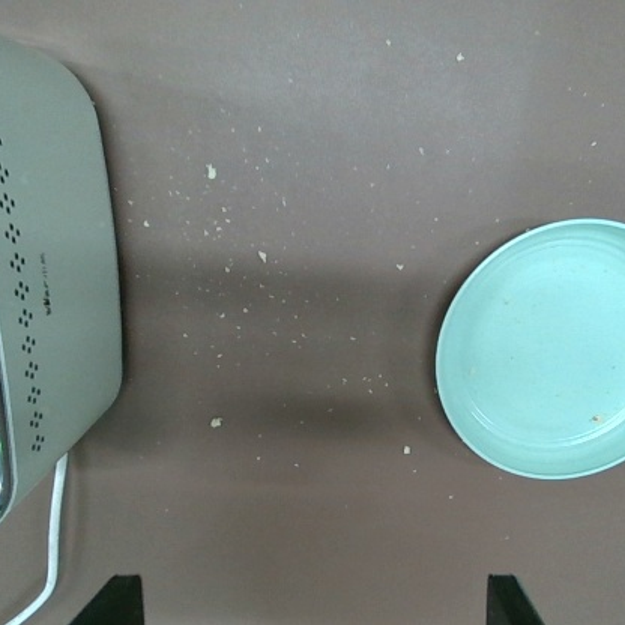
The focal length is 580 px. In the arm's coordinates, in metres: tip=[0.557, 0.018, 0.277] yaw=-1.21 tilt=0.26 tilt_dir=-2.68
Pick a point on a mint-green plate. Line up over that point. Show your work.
Mint-green plate: at (574, 334)
Spot straight below the gripper: (329, 321)
Offset right in the image ≈ 0.184 m
Offset up in the image ≈ -0.014 m
Image right, in the arm's axes = (cos(yaw), sin(yaw)) = (cos(-1.21), sin(-1.21)) = (0.353, -0.936)
Image up, in the arm's axes = (-sin(yaw), cos(yaw)) = (0.936, 0.353)
Move = offset right × image right + offset up × image up = 0.184 × (0.353, -0.936) + (-0.014) × (0.936, 0.353) = (0.052, -0.177) m
Target = tip + move = (0.557, 0.018) + (0.052, -0.177) = (0.609, -0.159) m
Distance to move = √(0.052² + (-0.177)²) = 0.184 m
Lined up to begin with (within 0.02 m)? 0.184 ≥ 0.02, so no
